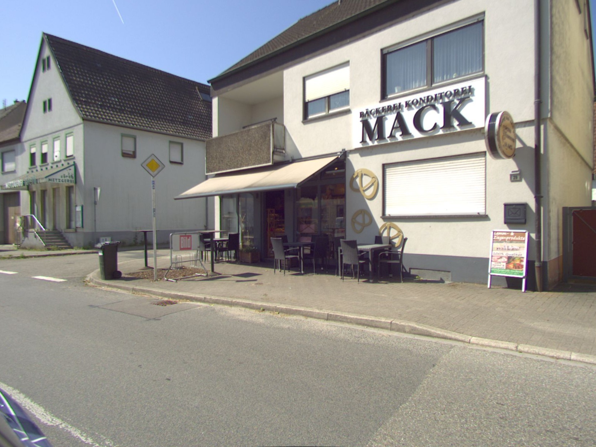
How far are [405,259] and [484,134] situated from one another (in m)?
3.12

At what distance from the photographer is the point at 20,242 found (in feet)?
84.1

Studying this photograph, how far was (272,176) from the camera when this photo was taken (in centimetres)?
1081

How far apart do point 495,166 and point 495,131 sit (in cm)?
68

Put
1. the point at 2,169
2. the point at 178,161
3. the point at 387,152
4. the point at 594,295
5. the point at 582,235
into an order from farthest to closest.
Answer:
the point at 2,169 → the point at 178,161 → the point at 387,152 → the point at 582,235 → the point at 594,295

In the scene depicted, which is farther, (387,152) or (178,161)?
(178,161)

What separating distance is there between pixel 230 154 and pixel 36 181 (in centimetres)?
1405

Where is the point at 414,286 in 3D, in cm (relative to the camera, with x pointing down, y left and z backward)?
(129, -247, -780)

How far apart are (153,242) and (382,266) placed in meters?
17.6

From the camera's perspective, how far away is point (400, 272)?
346 inches

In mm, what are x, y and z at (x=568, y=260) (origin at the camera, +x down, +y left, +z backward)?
(750, -5588, -7580)

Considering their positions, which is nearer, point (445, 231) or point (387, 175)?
point (445, 231)

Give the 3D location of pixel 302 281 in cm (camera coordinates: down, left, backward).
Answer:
(130, -11, -855)

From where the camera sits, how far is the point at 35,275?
1164 centimetres

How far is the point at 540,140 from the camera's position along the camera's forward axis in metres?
6.73

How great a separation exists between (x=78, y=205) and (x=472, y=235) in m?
20.3

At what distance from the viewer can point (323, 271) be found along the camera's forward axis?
1010 cm

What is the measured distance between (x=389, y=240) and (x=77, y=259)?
14511 mm

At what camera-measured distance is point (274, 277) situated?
9445mm

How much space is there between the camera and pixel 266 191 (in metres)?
9.27

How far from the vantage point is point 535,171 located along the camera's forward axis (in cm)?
694

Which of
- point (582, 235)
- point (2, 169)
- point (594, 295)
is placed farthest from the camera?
point (2, 169)

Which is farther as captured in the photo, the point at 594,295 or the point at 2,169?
the point at 2,169
